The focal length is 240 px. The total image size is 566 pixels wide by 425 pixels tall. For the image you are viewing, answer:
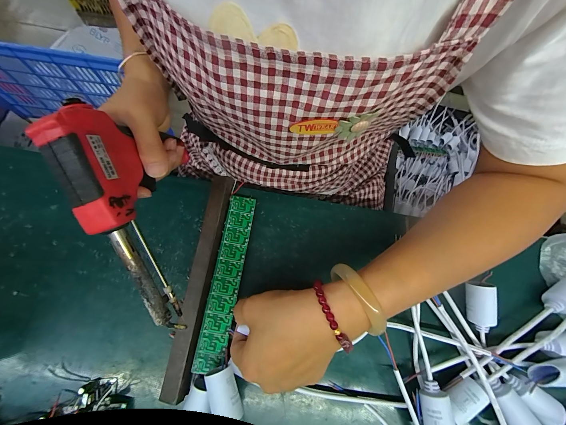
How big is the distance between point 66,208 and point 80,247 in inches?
2.16

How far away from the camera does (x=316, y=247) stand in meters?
0.299

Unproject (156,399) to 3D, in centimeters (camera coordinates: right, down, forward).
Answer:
(-12.9, 19.0, 24.8)

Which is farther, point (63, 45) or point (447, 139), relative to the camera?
point (63, 45)

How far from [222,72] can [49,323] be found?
30.5 centimetres

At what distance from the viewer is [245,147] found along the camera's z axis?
0.276 m

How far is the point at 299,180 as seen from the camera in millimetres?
356

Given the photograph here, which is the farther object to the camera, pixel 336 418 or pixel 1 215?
pixel 1 215

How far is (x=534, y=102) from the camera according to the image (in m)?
0.172

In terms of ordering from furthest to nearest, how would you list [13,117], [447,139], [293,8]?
[13,117] > [447,139] > [293,8]

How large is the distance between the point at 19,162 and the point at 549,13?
50.5cm

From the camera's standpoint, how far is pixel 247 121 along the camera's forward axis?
0.701 feet

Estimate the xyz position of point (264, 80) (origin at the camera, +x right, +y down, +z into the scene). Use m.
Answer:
(-0.014, -0.095, 0.176)

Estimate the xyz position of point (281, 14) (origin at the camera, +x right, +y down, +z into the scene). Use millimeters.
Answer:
(-1, -131, 161)

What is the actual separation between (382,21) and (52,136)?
0.713 ft

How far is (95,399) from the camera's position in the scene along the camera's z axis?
23.4cm

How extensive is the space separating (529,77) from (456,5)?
0.080m

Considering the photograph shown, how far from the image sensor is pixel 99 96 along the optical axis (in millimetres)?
869

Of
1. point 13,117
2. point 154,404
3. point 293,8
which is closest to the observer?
point 293,8

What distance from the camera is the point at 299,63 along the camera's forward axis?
160mm

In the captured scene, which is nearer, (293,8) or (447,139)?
(293,8)

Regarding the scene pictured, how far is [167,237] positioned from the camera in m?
0.289

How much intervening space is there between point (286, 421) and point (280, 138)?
281 millimetres
